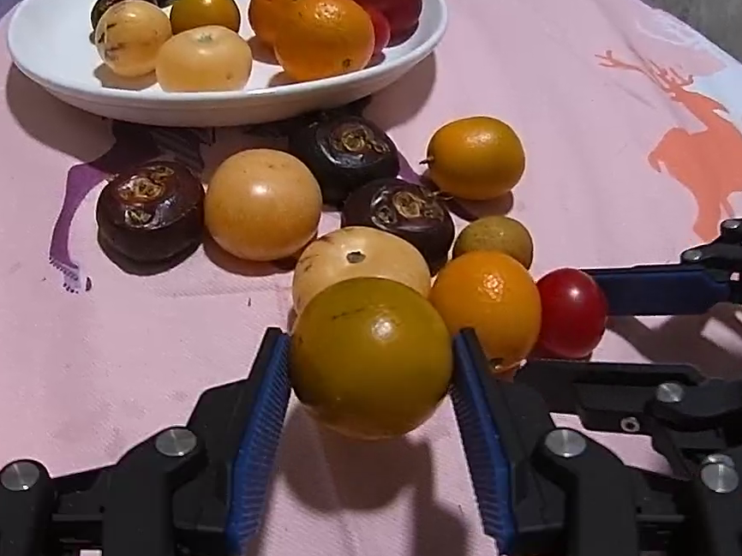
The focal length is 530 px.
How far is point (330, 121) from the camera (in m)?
0.214
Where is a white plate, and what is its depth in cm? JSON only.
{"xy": [50, 26], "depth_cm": 25.9}
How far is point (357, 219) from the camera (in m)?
0.180
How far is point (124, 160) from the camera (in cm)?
21.2
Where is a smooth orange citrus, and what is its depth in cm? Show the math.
Location: (487, 293)
Opposite edges: (446, 265), (536, 339)
Span in pixels = sqrt((536 - 446)^2 + (339 - 265)^2) = 117 px
True span ≈ 3.6 cm
Depth = focal length * true span / span in pixels = 530 * 3.6 / 117 = 16.3 cm
